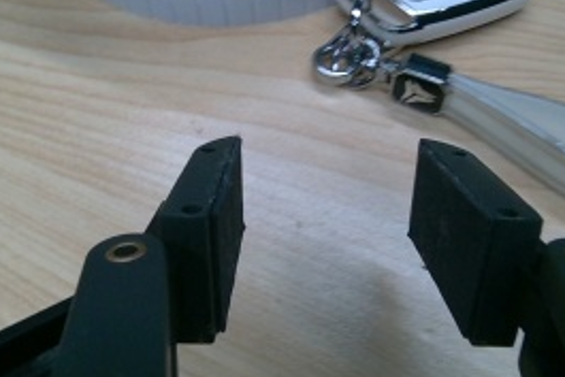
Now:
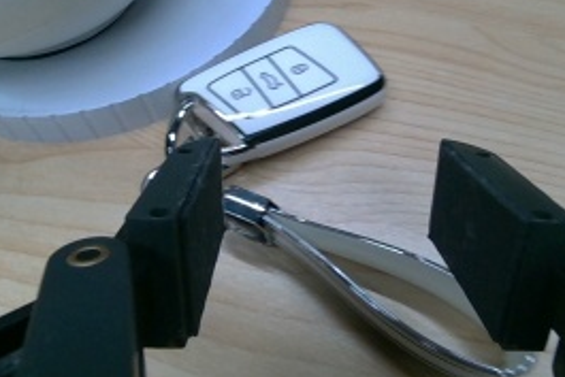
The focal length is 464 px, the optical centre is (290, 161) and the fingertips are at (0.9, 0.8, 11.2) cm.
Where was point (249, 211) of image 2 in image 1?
[431, 74]
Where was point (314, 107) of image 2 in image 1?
out of view
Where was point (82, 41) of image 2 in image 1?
out of view
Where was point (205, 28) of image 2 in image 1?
out of view
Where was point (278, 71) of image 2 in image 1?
out of view
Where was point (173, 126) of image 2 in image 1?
[355, 3]
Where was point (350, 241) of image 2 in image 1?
[534, 103]
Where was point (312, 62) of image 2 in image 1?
out of view
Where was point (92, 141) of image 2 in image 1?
[249, 26]
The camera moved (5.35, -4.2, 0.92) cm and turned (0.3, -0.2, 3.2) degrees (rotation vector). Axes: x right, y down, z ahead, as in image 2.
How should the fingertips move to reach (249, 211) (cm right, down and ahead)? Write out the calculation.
In image 1: (431, 74)
Lens distortion: small
Without the rotation = (431, 74) rotated by (-0.3, 0.2, -3.2) degrees = (428, 69)
Parallax in x = 428 - 249 = 179 px
Pixels from centre = 428 - 290 = 138 px
Depth = (focal length · move right - pixels from centre · move ahead) / parallax = (464 · 5.35 - 138 · 0.92) / 179 = (2482.4 - 126.96) / 179 = 2355.44 / 179 = 13.2 cm
Right of the camera = (x - centre x) · depth / focal length = (249 - 290) · 13.2 / 464 = -1.2 cm
Down from the camera = (y - centre y) · depth / focal length = (211 - 161) · 13.2 / 464 = 1.4 cm
From the fingertips = (right, down, depth) - fingertips = (-1.2, 1.4, 13.2) - (0.9, 0.8, 11.2) = (-2.1, 0.6, 2.0) cm
Between the fingers? no
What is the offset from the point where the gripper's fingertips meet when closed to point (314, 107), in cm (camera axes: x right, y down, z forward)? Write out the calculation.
In image 1: out of view, so can't triangulate
Estimated depth ≈ 15.0 cm
Right of the camera = (x - centre x) · depth / focal length = (314 - 290) · 15.0 / 464 = 0.8 cm
Down from the camera = (y - centre y) · depth / focal length = (107 - 161) · 15.0 / 464 = -1.7 cm
From the fingertips = (right, down, depth) - fingertips = (0.8, -1.7, 15.0) - (0.9, 0.8, 11.2) = (-0.1, -2.5, 3.8) cm
Between the fingers? no
